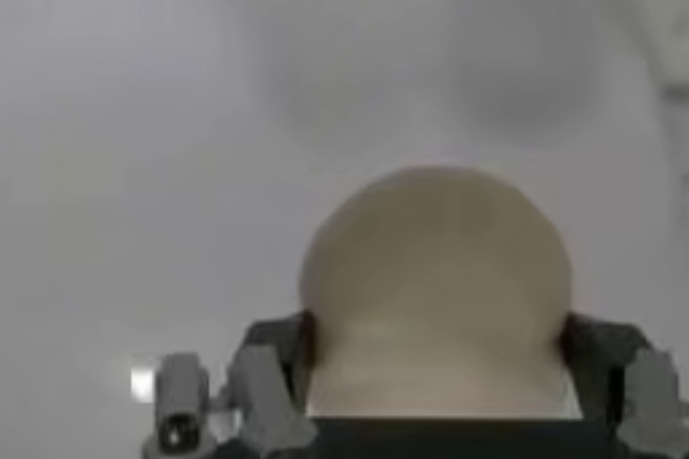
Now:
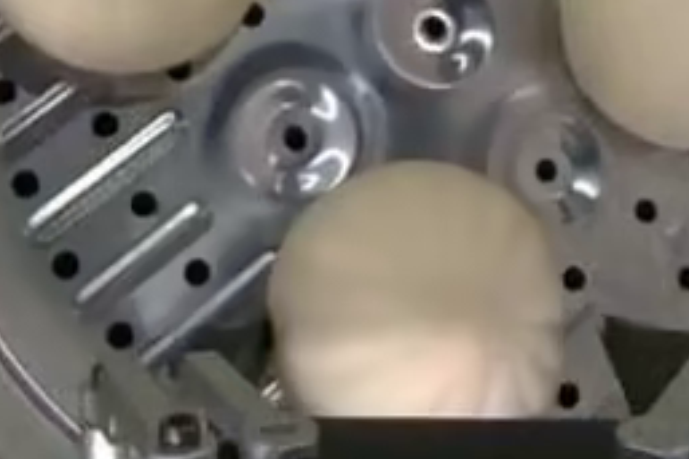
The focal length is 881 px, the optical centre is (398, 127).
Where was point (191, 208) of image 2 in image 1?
out of view
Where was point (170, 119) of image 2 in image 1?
out of view
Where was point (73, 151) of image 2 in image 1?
out of view
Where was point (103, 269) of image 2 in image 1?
out of view
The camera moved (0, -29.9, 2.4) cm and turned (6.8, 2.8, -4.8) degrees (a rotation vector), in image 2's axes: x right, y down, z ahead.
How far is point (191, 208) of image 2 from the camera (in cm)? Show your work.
In image 1: out of view, so can't triangulate
Estimated depth ≈ 23.4 cm
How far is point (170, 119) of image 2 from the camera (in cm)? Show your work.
In image 1: out of view, so can't triangulate
Estimated depth ≈ 23.6 cm
